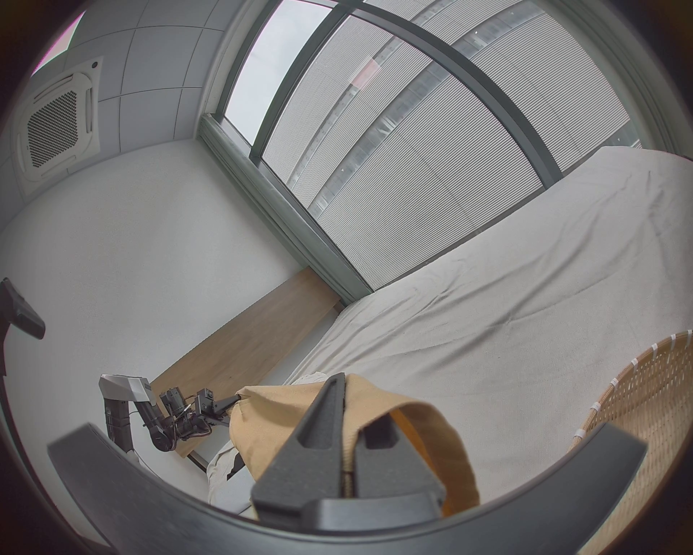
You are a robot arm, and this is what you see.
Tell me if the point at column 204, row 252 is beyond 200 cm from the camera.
No.
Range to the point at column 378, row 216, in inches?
47.2 in.
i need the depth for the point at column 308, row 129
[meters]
1.122 m.
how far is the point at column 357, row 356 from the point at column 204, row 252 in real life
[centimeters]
122.3 cm.
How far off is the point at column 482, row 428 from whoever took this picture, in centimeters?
18.0 cm.
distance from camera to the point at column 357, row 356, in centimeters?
67.1 cm.
